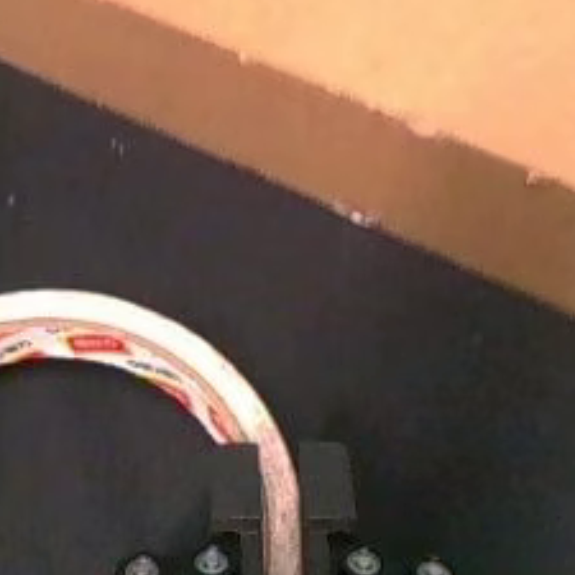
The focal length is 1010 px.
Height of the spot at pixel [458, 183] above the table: 0.03m
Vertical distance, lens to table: 0.19m
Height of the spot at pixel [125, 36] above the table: 0.03m
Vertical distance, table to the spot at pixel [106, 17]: 0.03m
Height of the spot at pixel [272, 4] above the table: 0.00m
